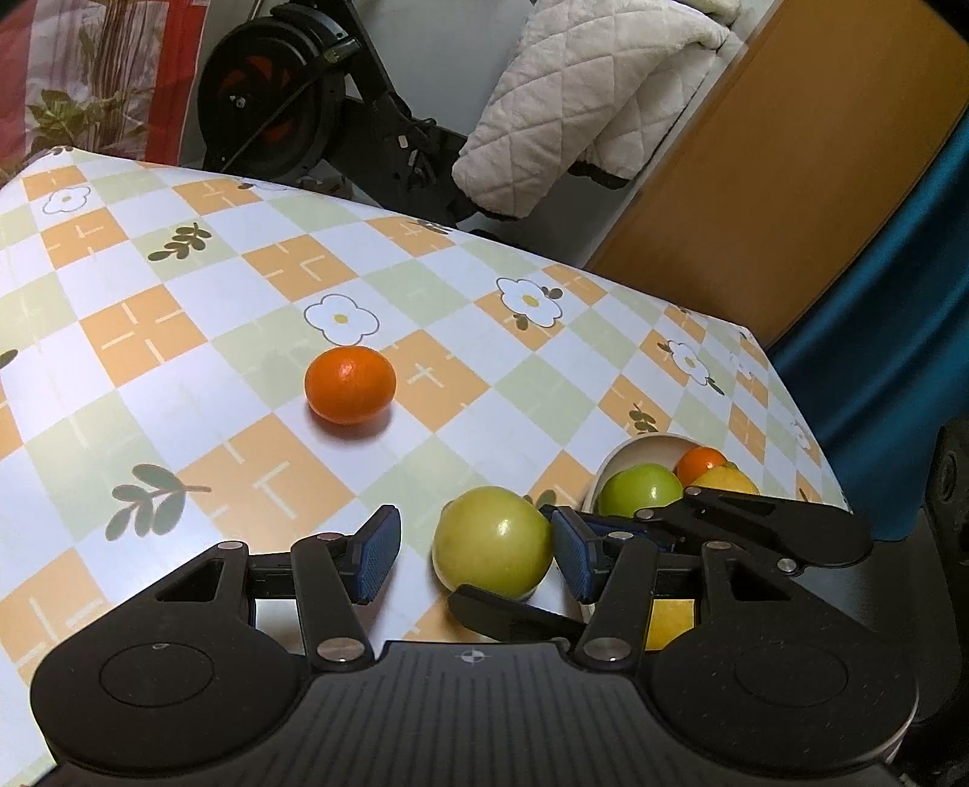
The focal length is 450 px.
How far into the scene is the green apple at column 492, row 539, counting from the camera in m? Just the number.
0.142
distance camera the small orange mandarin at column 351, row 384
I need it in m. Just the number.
0.184
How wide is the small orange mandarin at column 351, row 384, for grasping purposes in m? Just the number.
0.040
